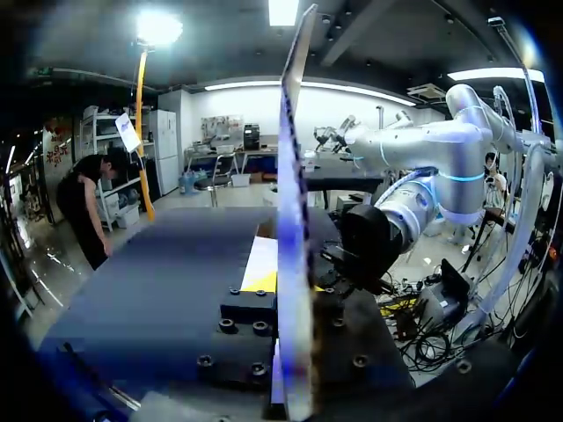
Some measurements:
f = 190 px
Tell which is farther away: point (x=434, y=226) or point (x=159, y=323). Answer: Point (x=434, y=226).
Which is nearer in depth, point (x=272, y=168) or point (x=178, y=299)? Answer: Point (x=178, y=299).
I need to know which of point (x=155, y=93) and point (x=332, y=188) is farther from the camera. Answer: Point (x=155, y=93).
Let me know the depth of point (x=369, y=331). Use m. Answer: Around 0.22m.
